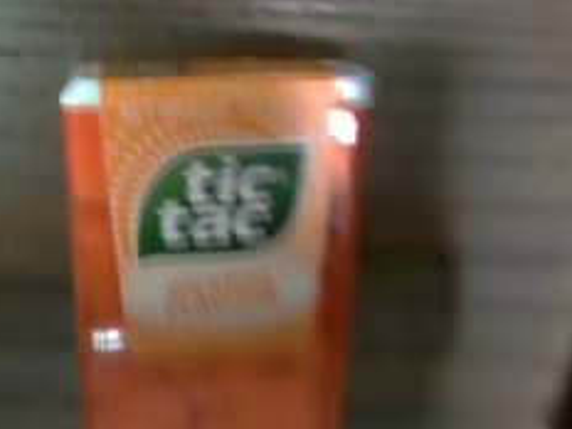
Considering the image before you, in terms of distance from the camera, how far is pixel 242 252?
10.2 centimetres

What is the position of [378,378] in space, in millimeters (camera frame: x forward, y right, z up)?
(130, 14, -26)

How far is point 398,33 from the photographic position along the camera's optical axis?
114mm

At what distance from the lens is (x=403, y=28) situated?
4.47 inches

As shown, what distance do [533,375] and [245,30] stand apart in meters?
0.074

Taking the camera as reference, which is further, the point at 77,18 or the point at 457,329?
the point at 457,329

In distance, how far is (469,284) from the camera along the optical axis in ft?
0.422

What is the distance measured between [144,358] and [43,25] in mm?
46

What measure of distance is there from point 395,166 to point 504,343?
3.6 cm

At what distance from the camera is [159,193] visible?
9.8 cm

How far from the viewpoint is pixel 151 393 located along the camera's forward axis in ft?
0.351

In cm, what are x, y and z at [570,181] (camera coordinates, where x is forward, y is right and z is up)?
(12.7, 4.3, 0.5)

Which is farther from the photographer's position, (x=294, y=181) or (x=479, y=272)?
(x=479, y=272)

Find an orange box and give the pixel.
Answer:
(213,282)

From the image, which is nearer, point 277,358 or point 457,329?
point 277,358

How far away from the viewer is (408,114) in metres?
0.117

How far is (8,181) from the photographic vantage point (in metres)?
0.109
